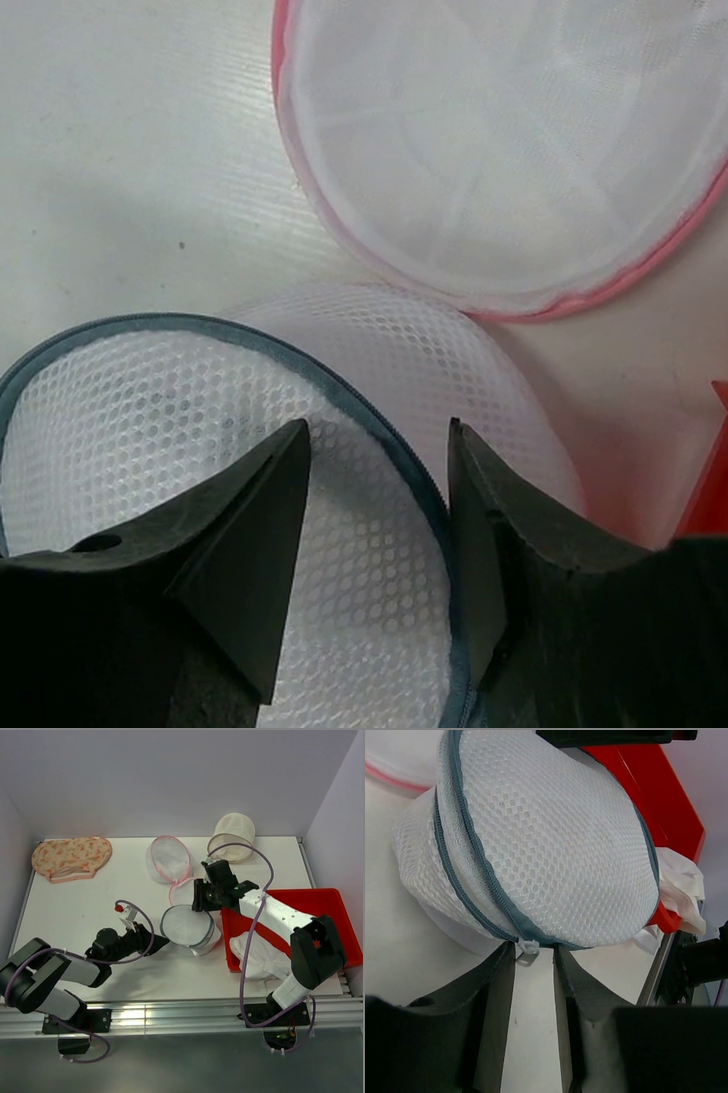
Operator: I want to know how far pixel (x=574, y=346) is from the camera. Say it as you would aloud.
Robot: Twenty-two centimetres
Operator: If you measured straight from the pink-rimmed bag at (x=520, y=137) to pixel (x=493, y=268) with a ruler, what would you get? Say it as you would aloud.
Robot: Five centimetres
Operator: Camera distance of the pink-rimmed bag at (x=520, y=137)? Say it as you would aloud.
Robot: Twenty centimetres
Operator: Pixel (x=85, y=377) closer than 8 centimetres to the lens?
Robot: No
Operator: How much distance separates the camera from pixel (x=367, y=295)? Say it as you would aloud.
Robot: Twenty-one centimetres
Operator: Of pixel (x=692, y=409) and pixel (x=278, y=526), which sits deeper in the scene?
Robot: Pixel (x=692, y=409)
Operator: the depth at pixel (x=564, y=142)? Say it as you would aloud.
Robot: Twenty centimetres
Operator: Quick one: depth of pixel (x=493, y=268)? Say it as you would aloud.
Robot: Twenty-two centimetres
